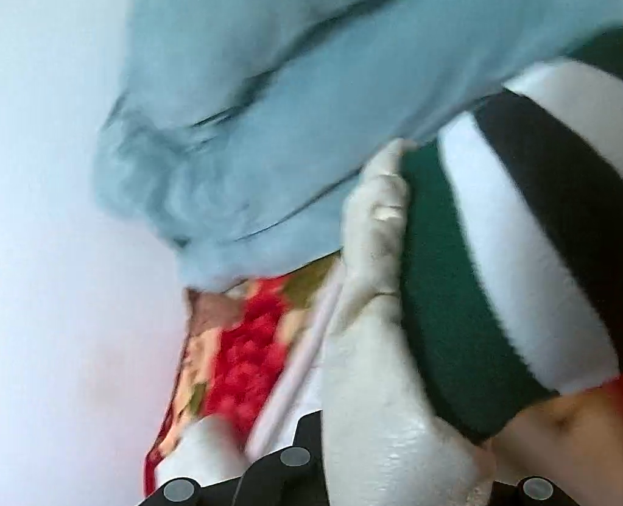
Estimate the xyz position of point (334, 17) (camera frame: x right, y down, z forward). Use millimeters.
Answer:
(18, -302, 409)

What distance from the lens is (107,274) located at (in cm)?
123.9

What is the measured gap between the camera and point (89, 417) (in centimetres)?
127.5

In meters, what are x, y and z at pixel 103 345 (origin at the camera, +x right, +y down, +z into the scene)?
(-0.829, 0.336, 1.271)

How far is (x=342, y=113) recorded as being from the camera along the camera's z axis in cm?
48.4

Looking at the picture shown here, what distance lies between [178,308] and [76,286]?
0.42 meters

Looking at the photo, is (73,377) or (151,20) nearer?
(151,20)

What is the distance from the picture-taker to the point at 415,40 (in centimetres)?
36.6

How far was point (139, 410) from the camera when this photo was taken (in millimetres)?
1371

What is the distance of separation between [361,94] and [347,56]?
55mm

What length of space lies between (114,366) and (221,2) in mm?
1351

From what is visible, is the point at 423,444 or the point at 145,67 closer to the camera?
the point at 423,444

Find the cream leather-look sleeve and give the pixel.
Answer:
(396,420)

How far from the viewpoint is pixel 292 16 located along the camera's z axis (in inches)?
16.73

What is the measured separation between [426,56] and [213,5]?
11.90 inches

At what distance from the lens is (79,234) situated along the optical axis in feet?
3.82

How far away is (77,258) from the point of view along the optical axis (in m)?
1.18

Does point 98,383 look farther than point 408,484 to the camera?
Yes
